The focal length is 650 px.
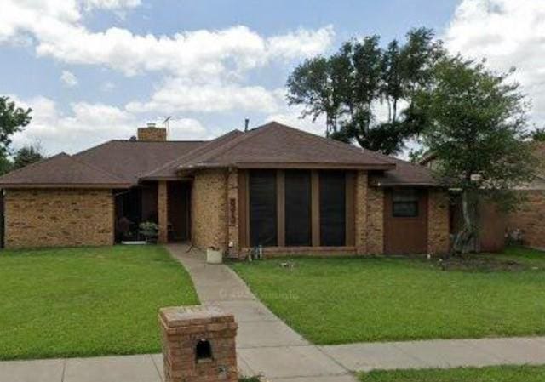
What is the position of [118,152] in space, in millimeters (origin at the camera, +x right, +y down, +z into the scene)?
(-6874, -1714, 29281)

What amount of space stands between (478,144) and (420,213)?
123 inches

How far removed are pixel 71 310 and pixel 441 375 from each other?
6.11m

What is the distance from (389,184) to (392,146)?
2969 centimetres

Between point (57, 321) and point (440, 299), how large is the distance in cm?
665

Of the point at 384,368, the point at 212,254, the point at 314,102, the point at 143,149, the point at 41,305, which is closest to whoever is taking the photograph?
the point at 384,368

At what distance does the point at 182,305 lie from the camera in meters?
11.2

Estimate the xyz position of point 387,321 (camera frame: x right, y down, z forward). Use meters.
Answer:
(1.72, 1.94, 9.77)

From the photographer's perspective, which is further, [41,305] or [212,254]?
[212,254]

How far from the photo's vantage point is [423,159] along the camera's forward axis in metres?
30.2

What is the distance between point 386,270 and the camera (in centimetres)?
1606

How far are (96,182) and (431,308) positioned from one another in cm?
1477

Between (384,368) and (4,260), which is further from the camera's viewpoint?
(4,260)

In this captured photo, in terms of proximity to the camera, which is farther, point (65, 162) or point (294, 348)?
point (65, 162)

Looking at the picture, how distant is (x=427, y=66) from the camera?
154ft

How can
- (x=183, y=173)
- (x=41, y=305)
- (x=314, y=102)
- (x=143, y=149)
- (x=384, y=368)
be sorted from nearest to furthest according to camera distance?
1. (x=384, y=368)
2. (x=41, y=305)
3. (x=183, y=173)
4. (x=143, y=149)
5. (x=314, y=102)

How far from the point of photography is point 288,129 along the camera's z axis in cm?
2123

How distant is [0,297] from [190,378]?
7143 mm

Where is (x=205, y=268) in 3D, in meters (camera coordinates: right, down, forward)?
(-1.68, 1.95, 16.45)

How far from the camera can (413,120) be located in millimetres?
47750

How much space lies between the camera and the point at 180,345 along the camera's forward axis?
5.91m

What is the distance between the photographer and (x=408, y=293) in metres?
12.6

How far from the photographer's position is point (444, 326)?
949 cm
